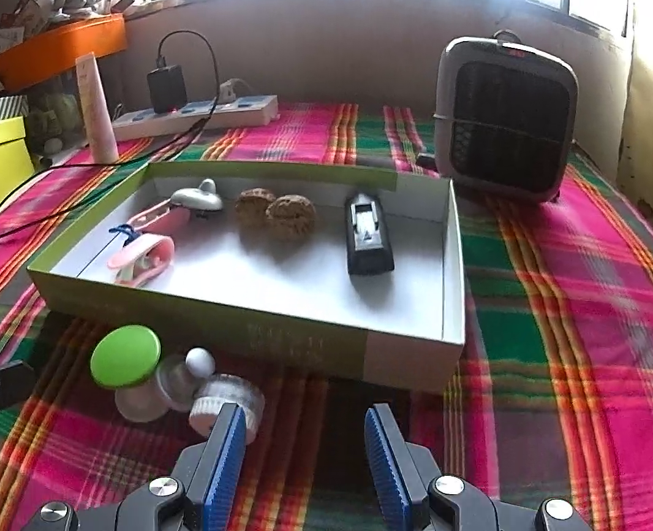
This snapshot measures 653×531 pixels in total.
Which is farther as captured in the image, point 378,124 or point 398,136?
point 378,124

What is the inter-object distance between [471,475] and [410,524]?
77mm

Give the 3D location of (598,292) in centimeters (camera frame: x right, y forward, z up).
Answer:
(18.8, 21.1, -1.1)

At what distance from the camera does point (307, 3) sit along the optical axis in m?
0.514

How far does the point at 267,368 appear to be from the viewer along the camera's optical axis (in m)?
0.167

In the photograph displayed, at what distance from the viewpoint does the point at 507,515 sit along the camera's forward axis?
0.065m

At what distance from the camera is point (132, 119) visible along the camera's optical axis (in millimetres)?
473

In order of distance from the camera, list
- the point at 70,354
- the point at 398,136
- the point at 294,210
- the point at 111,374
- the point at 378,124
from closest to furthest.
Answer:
the point at 111,374
the point at 70,354
the point at 294,210
the point at 398,136
the point at 378,124

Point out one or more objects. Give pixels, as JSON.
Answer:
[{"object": "white ribbed cap", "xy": [231, 395]}]

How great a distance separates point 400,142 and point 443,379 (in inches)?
12.47

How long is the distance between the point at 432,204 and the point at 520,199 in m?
0.101

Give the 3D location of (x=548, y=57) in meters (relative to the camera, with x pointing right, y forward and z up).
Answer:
(0.176, 0.228, 0.171)

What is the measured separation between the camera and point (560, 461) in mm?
125

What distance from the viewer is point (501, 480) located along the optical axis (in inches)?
4.78

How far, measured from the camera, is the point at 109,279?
8.60 inches

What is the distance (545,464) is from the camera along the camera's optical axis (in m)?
0.124

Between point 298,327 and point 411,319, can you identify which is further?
point 411,319

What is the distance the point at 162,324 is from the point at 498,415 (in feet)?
0.535
